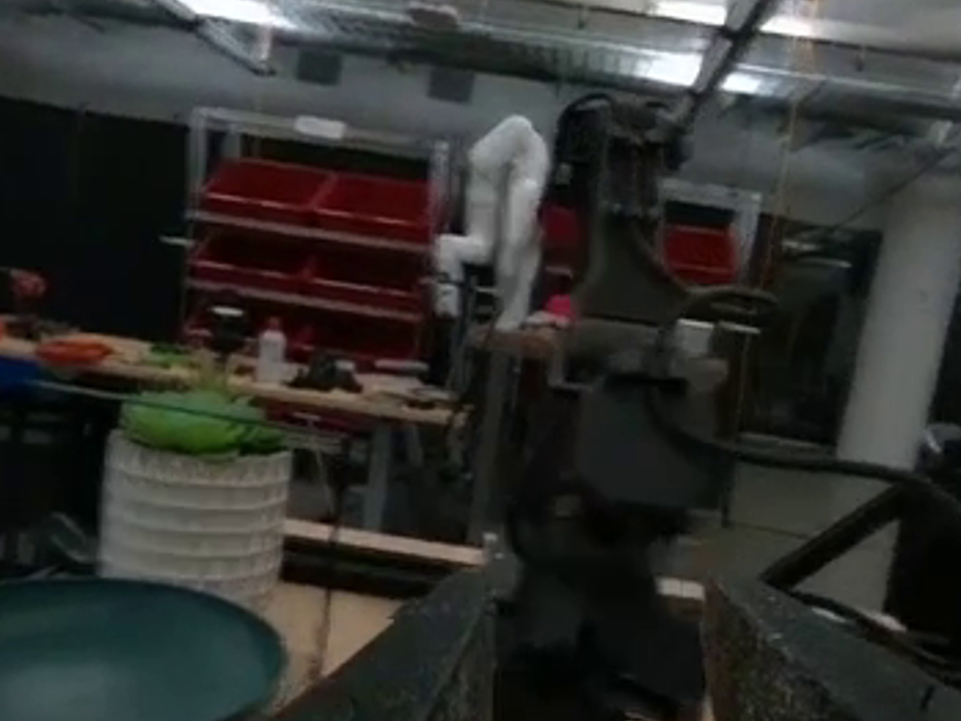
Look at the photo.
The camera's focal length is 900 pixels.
> Self-check: in my camera frame, up or down to aim at the plate at (70, 672)?
down
> What's the camera depth reading for the plate at (70, 672)?
approx. 45.2 cm
> Find the left/right offset of the plate at (70, 672) relative to the tips of the gripper.
24.7 cm left
